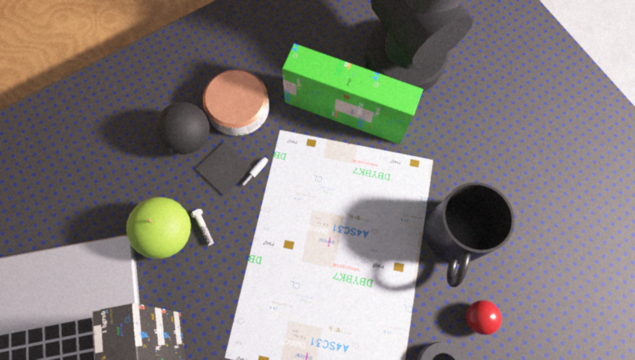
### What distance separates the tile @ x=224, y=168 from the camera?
0.663m.

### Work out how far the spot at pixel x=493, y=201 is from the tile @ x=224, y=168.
0.340m.

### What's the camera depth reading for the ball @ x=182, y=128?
0.614m.

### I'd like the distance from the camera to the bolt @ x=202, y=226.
0.632m.

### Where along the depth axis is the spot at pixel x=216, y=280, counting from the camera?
0.623m.

